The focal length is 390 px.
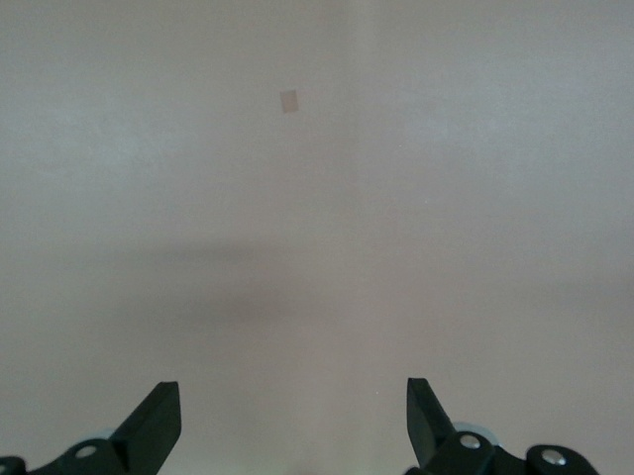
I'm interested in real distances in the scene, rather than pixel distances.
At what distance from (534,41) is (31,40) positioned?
27.59 inches

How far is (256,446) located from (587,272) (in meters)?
0.608

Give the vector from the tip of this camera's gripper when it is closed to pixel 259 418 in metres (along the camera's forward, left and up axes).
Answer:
(0.492, 0.094, -0.241)

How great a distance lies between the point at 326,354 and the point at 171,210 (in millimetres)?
334

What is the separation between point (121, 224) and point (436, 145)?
1.610 ft

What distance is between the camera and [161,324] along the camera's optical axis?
2.064ft

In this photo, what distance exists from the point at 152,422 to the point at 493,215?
0.540m

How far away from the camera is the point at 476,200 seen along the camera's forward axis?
0.555m

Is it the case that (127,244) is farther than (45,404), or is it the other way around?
(45,404)

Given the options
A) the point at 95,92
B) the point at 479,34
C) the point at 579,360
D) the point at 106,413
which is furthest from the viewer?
the point at 106,413

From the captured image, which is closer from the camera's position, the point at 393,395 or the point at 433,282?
the point at 433,282

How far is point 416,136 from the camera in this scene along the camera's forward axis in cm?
54.1

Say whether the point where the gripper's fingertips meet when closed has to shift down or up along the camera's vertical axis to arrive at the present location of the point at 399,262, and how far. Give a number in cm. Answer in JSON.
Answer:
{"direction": "up", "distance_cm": 3.0}

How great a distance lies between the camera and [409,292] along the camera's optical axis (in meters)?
0.591

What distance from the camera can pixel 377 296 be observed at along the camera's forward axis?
59.5 centimetres

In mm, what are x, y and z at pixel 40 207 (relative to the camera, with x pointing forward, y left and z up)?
(599, 441, 54)

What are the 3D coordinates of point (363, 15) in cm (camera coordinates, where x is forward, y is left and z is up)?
(51.2, -5.8, 30.5)

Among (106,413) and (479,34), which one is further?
(106,413)

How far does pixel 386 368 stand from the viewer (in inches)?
24.43

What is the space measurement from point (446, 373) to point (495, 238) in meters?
0.229

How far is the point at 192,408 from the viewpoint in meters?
0.659

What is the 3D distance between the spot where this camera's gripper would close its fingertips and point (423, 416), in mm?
60

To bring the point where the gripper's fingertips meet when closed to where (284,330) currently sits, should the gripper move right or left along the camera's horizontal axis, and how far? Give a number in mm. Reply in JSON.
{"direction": "left", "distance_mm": 46}

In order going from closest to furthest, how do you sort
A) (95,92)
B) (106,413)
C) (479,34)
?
(479,34), (95,92), (106,413)

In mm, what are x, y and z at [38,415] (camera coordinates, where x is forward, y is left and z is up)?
(681, 504, -310)

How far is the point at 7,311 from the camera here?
641 mm

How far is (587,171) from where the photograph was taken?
53.6 cm
